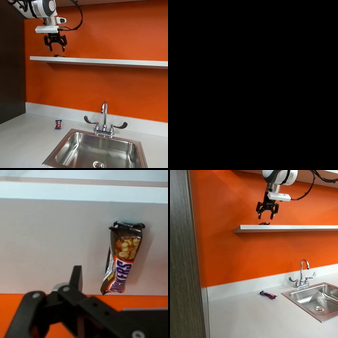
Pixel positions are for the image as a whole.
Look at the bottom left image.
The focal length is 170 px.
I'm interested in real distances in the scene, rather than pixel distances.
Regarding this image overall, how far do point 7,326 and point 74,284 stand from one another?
19.4 centimetres

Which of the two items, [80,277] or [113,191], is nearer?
[80,277]

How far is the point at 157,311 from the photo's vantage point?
9.4 cm

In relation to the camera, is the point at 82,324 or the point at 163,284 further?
the point at 163,284

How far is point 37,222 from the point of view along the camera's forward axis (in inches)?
6.81

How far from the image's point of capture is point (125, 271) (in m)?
0.185

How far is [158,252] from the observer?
199 millimetres

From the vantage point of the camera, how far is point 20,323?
0.088 meters

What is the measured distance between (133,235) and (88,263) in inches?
3.18

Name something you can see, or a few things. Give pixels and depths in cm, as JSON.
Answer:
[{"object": "candy bar", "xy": [123, 259], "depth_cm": 17.5}, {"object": "shelf", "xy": [26, 240], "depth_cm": 19.3}]

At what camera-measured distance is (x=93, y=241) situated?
189mm

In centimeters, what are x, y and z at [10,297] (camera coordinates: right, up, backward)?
(-12.1, -7.3, -29.3)

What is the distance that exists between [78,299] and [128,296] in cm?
20.4

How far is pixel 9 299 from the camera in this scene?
29.3cm

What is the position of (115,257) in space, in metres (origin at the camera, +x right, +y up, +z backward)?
(0.033, -0.003, -0.177)

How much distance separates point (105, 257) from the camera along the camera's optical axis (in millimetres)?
210

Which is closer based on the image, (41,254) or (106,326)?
(106,326)

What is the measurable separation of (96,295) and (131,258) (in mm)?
137
